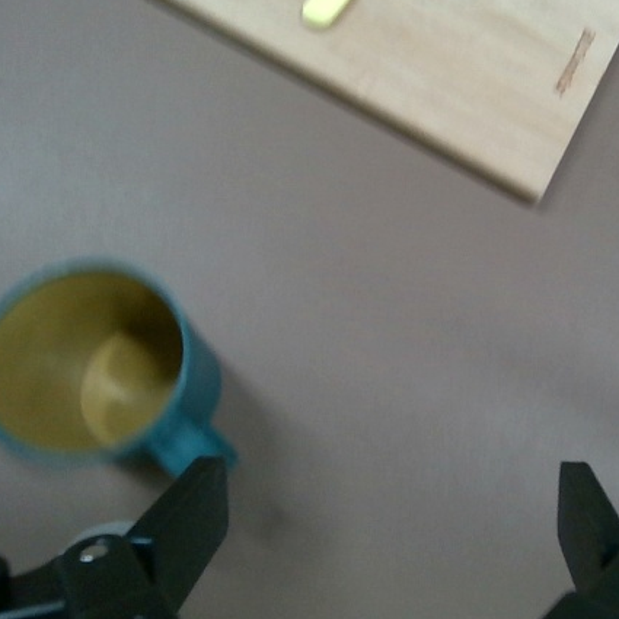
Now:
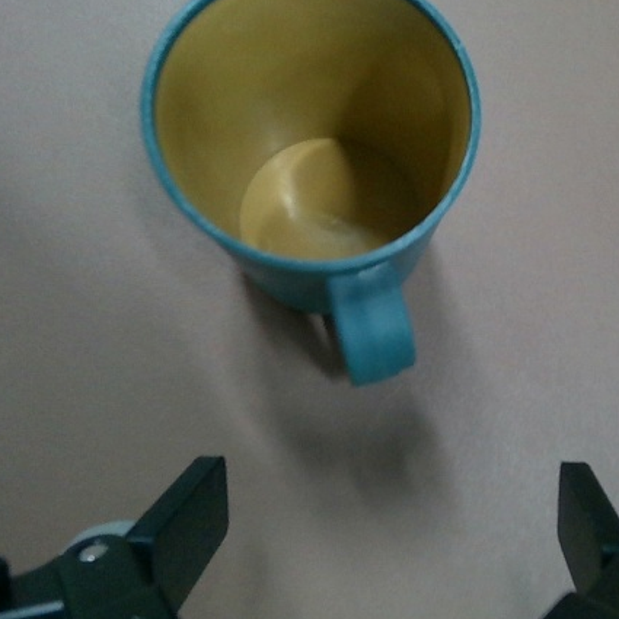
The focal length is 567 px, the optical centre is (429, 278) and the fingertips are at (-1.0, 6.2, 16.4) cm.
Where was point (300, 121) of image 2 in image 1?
[88, 342]
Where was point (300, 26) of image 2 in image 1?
[51, 307]
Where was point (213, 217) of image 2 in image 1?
[62, 441]
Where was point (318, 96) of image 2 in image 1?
[90, 323]
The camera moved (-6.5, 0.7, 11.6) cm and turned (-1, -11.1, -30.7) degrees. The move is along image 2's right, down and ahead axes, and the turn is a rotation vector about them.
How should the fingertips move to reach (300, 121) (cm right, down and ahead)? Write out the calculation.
Same point in image 1: (88, 342)
Lens distortion: small
Without the rotation = (88, 342) rotated by (1, 11.1, 30.7) degrees = (235, 188)
Disparity in y = 188 - 121 = 67 px
Pixels from centre = 188 - 278 = -90 px
Depth = (focal length × move down - pixels from centre × move ahead) / disparity = (567 × 0.7 - (-90) × 11.6) / 67 = (396.9 - (-1044)) / 67 = 1440.9 / 67 = 21.5 cm
Right of the camera = (x - centre x) × depth / focal length = (300 - 429) × 21.5 / 567 = -4.9 cm
Down from the camera = (y - centre y) × depth / focal length = (121 - 278) × 21.5 / 567 = -6.0 cm
Offset = (right, down, depth) - fingertips = (-4.9, -6.0, 21.5) - (-1.0, 6.2, 16.4) = (-3.9, -12.2, 5.1) cm
Between the fingers? no
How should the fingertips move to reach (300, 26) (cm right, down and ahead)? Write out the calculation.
Same point in image 1: (51, 307)
Lens distortion: small
Without the rotation = (51, 307) rotated by (1, 11.1, 30.7) degrees = (224, 144)
Disparity in y = 144 - 26 = 118 px
Pixels from centre = 144 - 278 = -134 px
Depth = (focal length × move down - pixels from centre × move ahead) / disparity = (567 × 0.7 - (-134) × 11.6) / 118 = (396.9 - (-1554.4)) / 118 = 1951.3 / 118 = 16.5 cm
Right of the camera = (x - centre x) × depth / focal length = (300 - 429) × 16.5 / 567 = -3.8 cm
Down from the camera = (y - centre y) × depth / focal length = (26 - 278) × 16.5 / 567 = -7.3 cm
Offset = (right, down, depth) - fingertips = (-3.8, -7.3, 16.5) - (-1.0, 6.2, 16.4) = (-2.8, -13.5, 0.1) cm
Between the fingers? no
